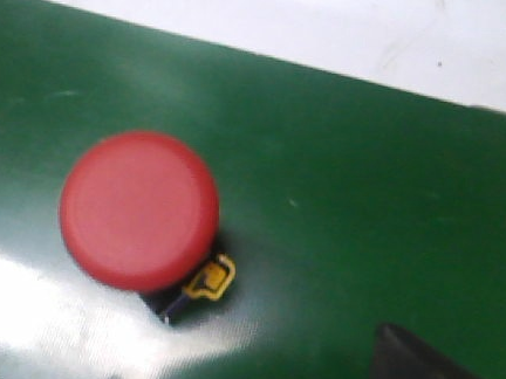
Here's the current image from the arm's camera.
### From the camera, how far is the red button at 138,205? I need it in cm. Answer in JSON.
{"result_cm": 13.4}

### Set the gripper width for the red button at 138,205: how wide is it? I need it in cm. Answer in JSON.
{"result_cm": 3.8}

